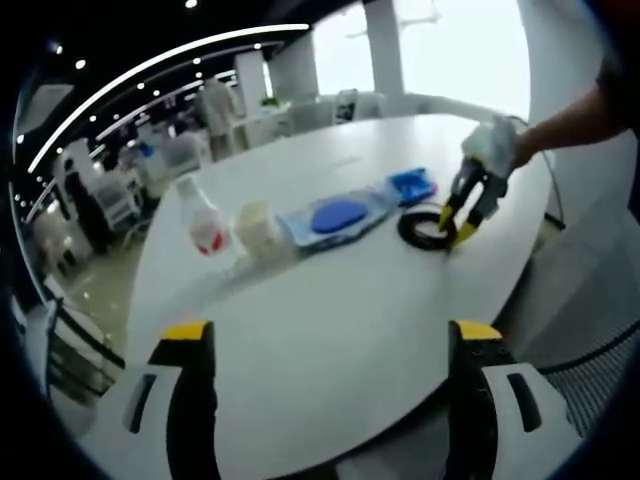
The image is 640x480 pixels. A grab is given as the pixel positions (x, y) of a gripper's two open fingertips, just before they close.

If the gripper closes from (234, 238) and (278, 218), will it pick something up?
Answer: Yes

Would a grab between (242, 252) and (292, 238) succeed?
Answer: No

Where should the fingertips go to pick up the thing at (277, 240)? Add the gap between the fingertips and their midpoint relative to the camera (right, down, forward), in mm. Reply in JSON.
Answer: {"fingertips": [[234, 239], [279, 220]], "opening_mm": 80, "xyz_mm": [-114, -9, 326]}

